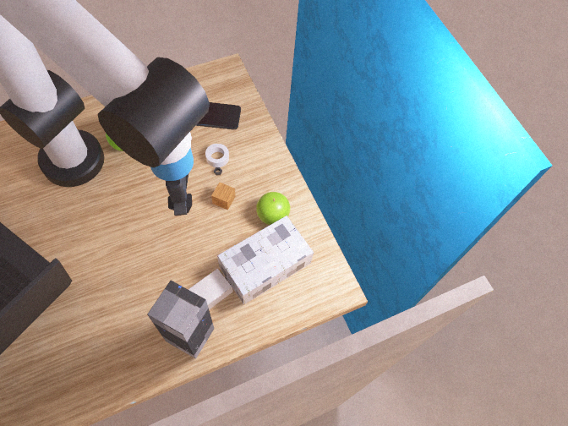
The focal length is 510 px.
How much distance separates the camera from the box at pixel (182, 319), in millimetres?
Answer:
796 millimeters
I wonder if the spot at pixel (270, 3) is further away from the camera than the spot at pixel (52, 174). (Y/N)
Answer:
Y
How far into the scene is the spot at pixel (308, 46), counting from the camera, in millimetres?
Answer:
1294 millimeters
Can you measure the spot at pixel (216, 199) to the box at pixel (182, 319), in millimetres?
Answer:
342 millimeters
depth from camera for the spot at pixel (216, 199)
I need it in millimetres.
Answer:
1077 millimeters
